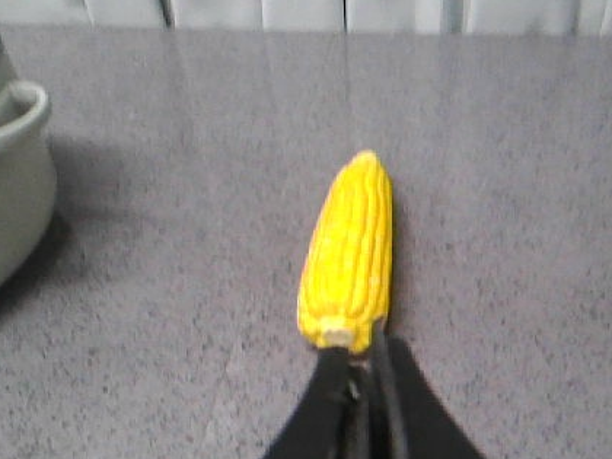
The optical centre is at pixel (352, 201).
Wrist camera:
Tell me where the yellow corn is, measured from the fingertips: x, y, z in centimeters, camera axes x right, y down, z forward.
Answer: (-0.5, 0.3, 28.5)
